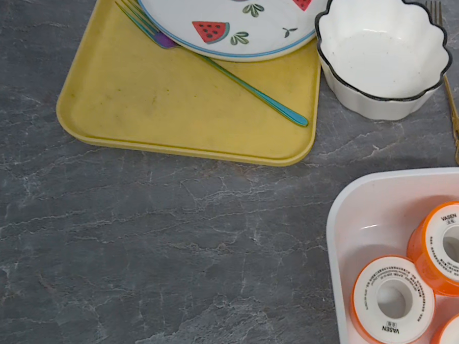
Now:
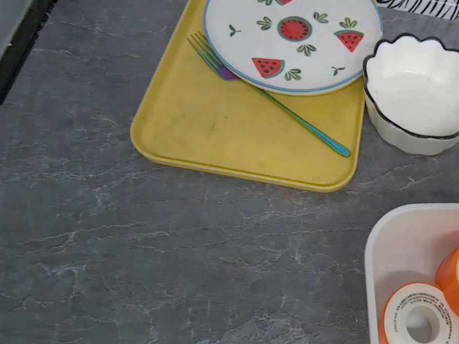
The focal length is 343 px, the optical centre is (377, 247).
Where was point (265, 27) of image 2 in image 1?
out of view
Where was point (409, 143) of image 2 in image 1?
[370, 108]
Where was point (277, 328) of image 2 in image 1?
[238, 314]
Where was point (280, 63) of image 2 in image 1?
[225, 27]
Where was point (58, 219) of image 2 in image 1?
out of view
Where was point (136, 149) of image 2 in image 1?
[66, 130]
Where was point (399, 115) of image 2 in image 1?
[359, 78]
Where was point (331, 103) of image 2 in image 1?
[284, 68]
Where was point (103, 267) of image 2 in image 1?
[38, 263]
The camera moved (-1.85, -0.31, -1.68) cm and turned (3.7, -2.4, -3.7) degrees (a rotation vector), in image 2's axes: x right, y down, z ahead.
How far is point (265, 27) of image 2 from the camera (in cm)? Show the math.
Same point in image 1: out of view, so can't triangulate
Depth by eye ~ 41.3 cm
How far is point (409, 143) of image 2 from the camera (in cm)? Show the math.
Same point in image 1: (370, 108)
Lens distortion: small, but non-square pixels can throw off triangulation
Depth by eye ~ 36.9 cm
